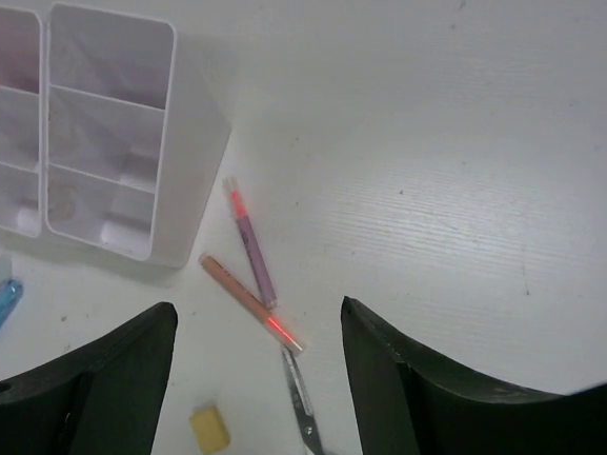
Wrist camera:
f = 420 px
Can you confirm the white organizer at x=103, y=160 lies to the right of the end effector?
(A) No
(B) Yes

(A)

how far forward must the claw go to be level with the marker at x=213, y=268
(A) 271 millimeters
(B) 140 millimeters

(B)

Does the end effector need a leftward or rightward shift to align with the marker at x=213, y=268?
(A) right
(B) left

(B)

